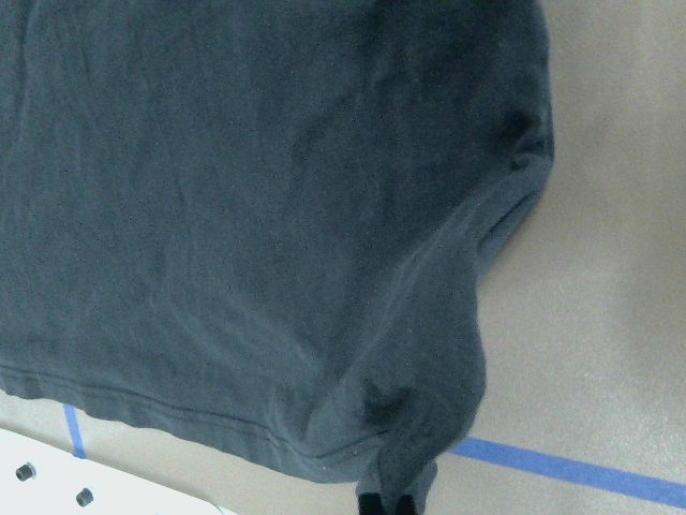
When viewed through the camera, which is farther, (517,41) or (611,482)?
(611,482)

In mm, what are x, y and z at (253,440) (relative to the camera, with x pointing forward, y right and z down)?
(257, -47, 96)

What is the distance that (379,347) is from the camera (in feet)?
0.593

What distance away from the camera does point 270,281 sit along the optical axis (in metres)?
0.225

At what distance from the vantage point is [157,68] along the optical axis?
0.220 m

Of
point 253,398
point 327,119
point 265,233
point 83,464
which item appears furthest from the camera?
point 83,464

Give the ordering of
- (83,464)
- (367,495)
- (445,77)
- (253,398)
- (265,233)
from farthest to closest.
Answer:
(83,464) → (253,398) → (265,233) → (445,77) → (367,495)

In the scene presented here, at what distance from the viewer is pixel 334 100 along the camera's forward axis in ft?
0.620

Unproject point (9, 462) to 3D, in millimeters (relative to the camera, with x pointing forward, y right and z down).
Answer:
(346, -236, 146)

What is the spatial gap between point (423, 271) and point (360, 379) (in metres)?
0.047

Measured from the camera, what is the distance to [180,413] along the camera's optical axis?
0.909 ft

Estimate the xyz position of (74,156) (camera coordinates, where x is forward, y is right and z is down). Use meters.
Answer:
(0.257, -0.140, -0.052)

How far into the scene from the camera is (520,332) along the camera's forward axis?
0.186m

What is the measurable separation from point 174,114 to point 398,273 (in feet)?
0.407

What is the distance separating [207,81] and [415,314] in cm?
13.2

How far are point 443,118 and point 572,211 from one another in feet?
0.178

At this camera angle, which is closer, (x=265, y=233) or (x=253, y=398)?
(x=265, y=233)

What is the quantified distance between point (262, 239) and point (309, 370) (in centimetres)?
6.3

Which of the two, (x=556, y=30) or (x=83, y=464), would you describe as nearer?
(x=556, y=30)

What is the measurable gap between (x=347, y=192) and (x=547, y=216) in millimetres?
74

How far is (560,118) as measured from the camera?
6.33 inches

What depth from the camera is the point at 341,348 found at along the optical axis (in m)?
0.215

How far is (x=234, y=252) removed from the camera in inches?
9.06
